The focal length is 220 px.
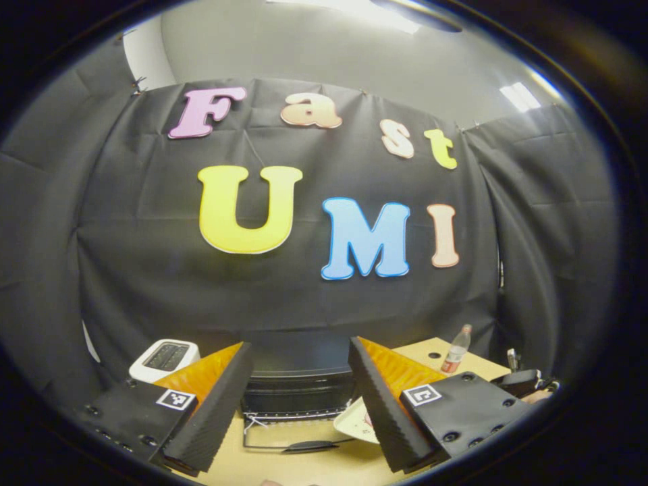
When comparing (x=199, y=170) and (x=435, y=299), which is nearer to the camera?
(x=199, y=170)

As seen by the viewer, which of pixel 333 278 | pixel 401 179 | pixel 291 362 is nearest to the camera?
pixel 291 362

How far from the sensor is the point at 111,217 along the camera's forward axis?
46.9 cm

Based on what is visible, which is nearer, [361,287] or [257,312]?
[257,312]

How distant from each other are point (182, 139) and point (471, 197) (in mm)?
1350

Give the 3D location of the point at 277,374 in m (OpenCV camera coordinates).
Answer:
(-0.083, 0.295, 0.345)

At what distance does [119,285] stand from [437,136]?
161.7cm

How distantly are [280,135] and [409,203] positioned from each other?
58.7cm

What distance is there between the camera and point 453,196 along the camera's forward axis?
0.912 m

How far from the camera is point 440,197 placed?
88.5 cm

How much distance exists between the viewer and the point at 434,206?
33.58 inches

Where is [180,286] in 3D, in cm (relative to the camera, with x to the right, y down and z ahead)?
(-45.4, 15.9, 56.5)

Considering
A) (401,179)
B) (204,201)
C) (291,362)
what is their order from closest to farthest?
1. (291,362)
2. (204,201)
3. (401,179)

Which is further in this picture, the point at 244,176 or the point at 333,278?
the point at 333,278

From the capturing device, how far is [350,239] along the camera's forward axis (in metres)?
0.750

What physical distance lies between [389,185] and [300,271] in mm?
513

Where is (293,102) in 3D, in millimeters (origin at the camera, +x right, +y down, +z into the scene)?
(-102, -663, 713)

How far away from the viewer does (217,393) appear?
0.220ft

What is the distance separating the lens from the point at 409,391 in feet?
0.218

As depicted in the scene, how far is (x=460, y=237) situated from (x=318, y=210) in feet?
2.383

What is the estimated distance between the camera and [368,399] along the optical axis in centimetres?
8.3

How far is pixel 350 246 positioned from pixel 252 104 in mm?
753

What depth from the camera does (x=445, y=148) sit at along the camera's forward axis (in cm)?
91.6
